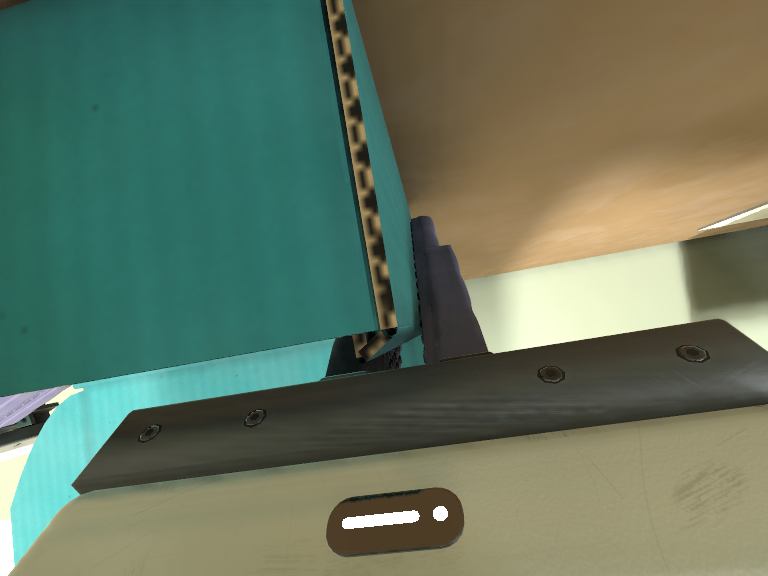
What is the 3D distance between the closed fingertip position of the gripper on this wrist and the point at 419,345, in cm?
6.5

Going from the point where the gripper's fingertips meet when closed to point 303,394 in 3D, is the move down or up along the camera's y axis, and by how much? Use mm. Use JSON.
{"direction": "down", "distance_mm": 48}

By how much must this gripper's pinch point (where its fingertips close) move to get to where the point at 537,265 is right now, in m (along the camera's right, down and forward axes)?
(0.268, -0.015, 0.480)

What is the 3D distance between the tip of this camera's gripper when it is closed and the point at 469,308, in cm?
9.9

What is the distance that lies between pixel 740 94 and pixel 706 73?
0.128ft

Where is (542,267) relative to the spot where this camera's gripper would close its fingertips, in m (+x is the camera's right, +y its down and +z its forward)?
(0.292, -0.014, 0.517)

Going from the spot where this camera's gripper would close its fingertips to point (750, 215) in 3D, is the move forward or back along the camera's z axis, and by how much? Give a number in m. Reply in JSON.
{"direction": "forward", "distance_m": 0.281}

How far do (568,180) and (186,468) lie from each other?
0.252 metres

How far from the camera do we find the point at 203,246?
0.062m

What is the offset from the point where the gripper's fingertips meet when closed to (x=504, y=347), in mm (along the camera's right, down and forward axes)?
(220, 140, 517)

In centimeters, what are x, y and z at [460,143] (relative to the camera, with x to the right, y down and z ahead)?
(3.4, -6.4, 16.7)

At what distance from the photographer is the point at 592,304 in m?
0.701

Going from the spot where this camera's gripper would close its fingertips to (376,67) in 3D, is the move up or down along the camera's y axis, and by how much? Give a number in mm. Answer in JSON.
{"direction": "up", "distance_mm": 39}

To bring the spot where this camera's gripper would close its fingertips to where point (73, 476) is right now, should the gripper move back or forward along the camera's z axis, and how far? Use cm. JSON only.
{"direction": "forward", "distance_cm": 4.9}

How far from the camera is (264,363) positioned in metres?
0.242

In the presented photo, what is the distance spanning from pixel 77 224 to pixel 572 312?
29.93 inches

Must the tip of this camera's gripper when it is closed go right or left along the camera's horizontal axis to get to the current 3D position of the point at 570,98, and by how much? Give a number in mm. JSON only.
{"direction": "right", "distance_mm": 60}

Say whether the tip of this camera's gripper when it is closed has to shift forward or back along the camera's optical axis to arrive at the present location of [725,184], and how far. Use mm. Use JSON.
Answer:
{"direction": "forward", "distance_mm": 111}

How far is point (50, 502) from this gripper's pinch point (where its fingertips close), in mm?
298

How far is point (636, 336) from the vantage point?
0.240ft
